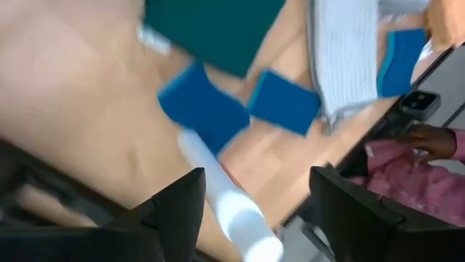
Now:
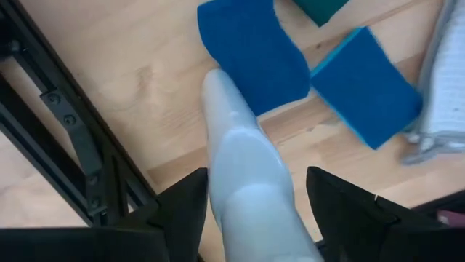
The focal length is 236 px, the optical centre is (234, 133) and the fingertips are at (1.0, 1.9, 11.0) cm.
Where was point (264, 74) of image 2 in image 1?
[218, 121]
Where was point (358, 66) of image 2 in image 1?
[274, 93]
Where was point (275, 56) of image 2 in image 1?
[220, 108]
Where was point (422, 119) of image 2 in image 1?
[323, 107]
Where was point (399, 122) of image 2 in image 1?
[311, 114]
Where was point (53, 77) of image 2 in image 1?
[60, 185]
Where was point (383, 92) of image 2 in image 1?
[295, 101]
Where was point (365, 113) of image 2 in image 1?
[289, 118]
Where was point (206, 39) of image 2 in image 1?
[170, 112]
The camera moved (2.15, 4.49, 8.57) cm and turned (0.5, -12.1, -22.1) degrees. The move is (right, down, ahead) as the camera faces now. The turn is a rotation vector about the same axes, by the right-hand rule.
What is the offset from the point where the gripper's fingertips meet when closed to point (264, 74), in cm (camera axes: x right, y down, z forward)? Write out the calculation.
Same point in image 1: (218, 121)
Lens distortion: small
Corrected for the turn = (218, 121) rotated by (-0.5, 12.1, 22.1) degrees = (272, 127)
Parallax in y = 127 - 74 = 53 px
Pixels from centre = 127 - 133 = -6 px
Depth = (focal length × move down - pixels from centre × move ahead) / parallax = (236 × 4.49 - (-6) × 8.57) / 53 = (1059.64 - (-51.42)) / 53 = 1111.06 / 53 = 21.0 cm
Right of the camera = (x - centre x) × depth / focal length = (264 - 234) × 21.0 / 236 = 2.7 cm
Down from the camera = (y - centre y) × depth / focal length = (74 - 133) × 21.0 / 236 = -5.2 cm
From the fingertips = (right, down, depth) - fingertips = (2.7, -5.2, 21.0) - (1.0, 1.9, 11.0) = (1.7, -7.1, 10.0) cm
Would the fingertips close on that exact spot? no
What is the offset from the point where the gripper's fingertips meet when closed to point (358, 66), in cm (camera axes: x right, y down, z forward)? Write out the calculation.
Same point in image 1: (274, 93)
Lens distortion: small
Corrected for the turn = (274, 93) rotated by (-0.5, 12.1, 22.1) degrees = (340, 122)
Parallax in y = 122 - 66 = 56 px
Pixels from centre = 122 - 133 = -11 px
Depth = (focal length × move down - pixels from centre × move ahead) / parallax = (236 × 4.49 - (-11) × 8.57) / 56 = (1059.64 - (-94.27)) / 56 = 1153.91 / 56 = 20.6 cm
Right of the camera ≈ 11.0 cm
Down from the camera ≈ -5.9 cm
From the fingertips = (right, down, depth) - fingertips = (11.0, -5.9, 20.6) - (1.0, 1.9, 11.0) = (10.0, -7.8, 9.6) cm
Would the fingertips close on that exact spot? no
